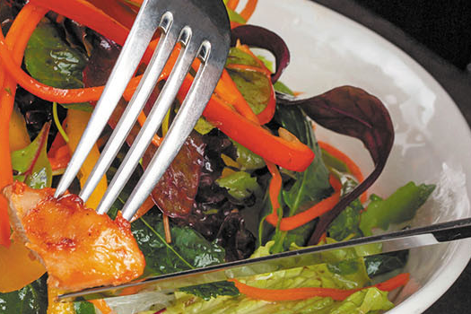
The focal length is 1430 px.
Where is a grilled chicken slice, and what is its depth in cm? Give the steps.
Position in the image: (74, 239)
Opposite edges: (4, 192), (138, 277)
Apparent size = sqrt((138 - 4)^2 + (277 - 192)^2) = 159 px
Physical size ≈ 3.9 cm
Depth = focal length * physical size / apparent size = 1430 * 3.9 / 159 = 35.1 cm
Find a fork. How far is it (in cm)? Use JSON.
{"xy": [179, 41], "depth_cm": 39.3}
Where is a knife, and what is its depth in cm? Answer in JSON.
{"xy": [414, 238], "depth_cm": 35.5}
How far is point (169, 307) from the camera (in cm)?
38.8
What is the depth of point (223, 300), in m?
0.389
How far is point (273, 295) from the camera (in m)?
0.390
